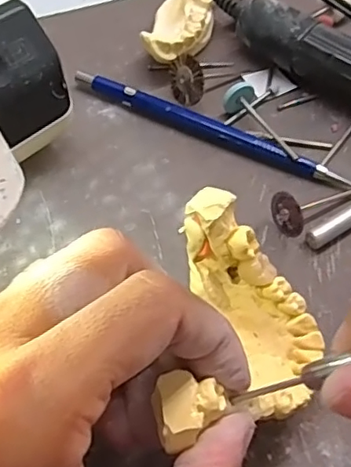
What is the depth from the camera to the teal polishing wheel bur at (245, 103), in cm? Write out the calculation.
Opposite edges: (242, 80), (294, 160)
True size across the view ~ 4.4 cm
Size in pixels = sqrt((294 - 242)**2 + (160 - 80)**2) = 95 px
Focal length ~ 570 px
Distance = focal length * true size / size in pixels = 570 * 4.4 / 95 = 26.4 cm
